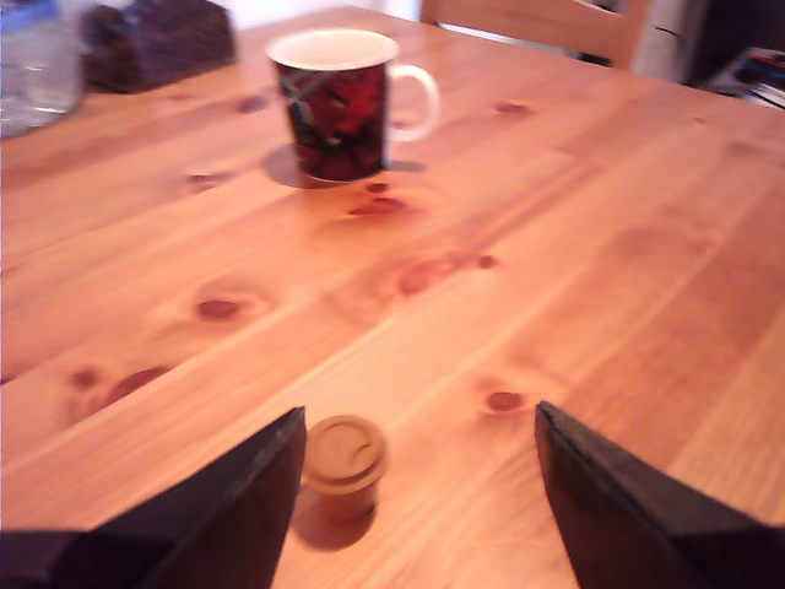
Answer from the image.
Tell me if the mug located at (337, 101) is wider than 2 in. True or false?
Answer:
true
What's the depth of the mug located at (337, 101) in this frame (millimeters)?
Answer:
349 mm
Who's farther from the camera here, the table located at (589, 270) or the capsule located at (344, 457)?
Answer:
the table
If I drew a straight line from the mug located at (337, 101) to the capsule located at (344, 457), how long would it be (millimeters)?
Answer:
241 mm
